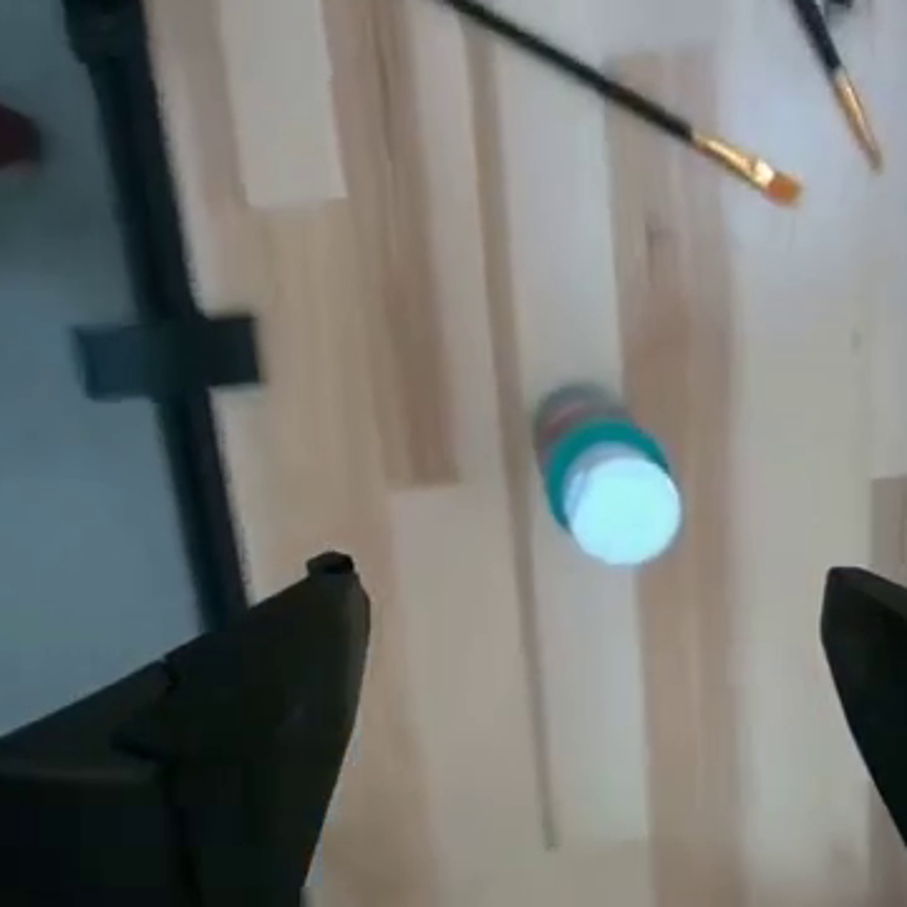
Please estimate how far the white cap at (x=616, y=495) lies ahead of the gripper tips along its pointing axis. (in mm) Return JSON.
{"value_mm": 81}

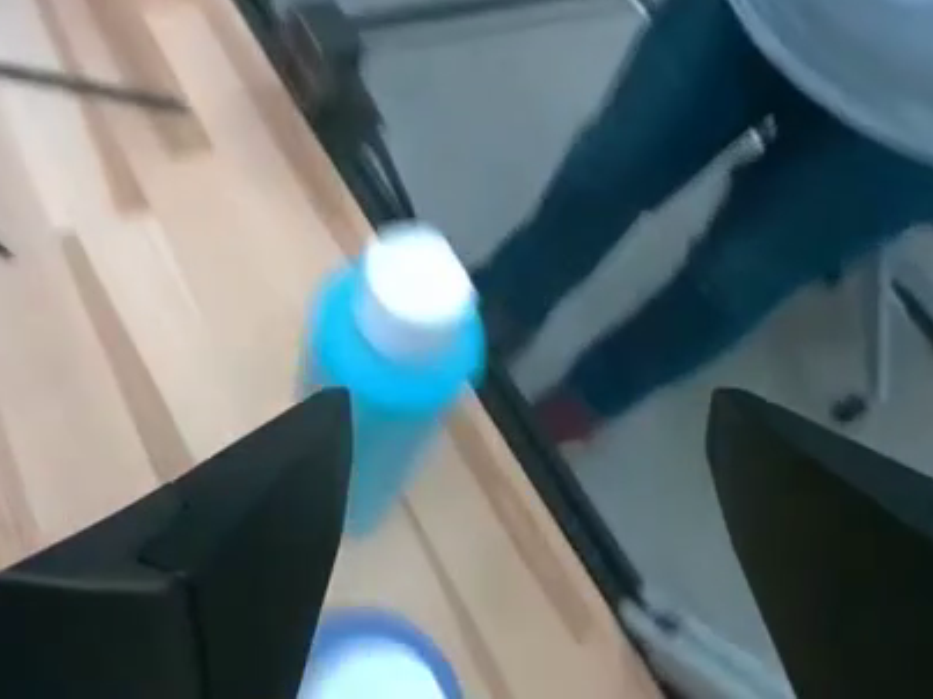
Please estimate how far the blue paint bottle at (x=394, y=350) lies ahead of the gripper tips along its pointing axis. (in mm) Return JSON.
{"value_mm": 82}

